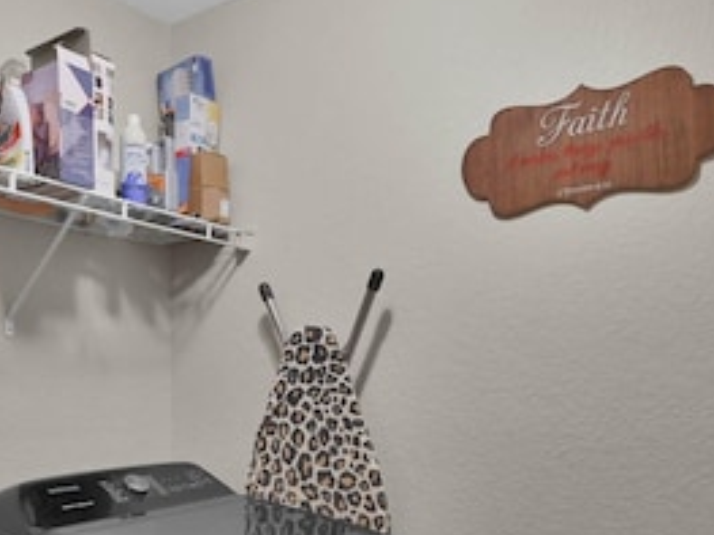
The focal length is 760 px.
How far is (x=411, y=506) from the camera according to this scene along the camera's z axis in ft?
6.75

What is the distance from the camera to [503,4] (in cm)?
215

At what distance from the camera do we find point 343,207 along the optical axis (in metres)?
2.29

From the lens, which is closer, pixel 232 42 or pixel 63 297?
pixel 63 297

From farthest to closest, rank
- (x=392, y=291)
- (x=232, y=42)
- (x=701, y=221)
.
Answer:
(x=232, y=42), (x=392, y=291), (x=701, y=221)

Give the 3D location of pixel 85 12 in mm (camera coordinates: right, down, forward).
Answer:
(-845, -766, 2401)

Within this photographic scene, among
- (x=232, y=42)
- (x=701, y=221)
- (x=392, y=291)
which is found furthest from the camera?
(x=232, y=42)

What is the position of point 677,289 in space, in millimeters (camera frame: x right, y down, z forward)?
(705, 65, 1845)

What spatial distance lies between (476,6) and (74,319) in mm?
1395

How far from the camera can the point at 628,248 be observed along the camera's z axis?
1.91 meters

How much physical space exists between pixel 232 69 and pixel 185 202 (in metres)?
0.50

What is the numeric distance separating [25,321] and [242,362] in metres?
0.68

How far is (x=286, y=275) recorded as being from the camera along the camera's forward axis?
2.36 meters

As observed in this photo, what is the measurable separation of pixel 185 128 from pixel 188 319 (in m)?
0.61

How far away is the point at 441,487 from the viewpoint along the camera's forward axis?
2029 millimetres

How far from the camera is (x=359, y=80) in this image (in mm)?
2319

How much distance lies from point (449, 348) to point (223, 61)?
1.23 meters

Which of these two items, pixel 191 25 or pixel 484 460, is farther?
pixel 191 25

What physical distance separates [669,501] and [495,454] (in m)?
0.41

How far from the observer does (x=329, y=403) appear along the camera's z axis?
82.4 inches

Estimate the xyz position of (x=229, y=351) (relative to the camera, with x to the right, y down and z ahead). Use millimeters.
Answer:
(-419, 276, 2418)

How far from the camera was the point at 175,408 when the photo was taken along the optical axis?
8.23 ft

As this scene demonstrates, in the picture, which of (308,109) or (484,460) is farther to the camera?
(308,109)
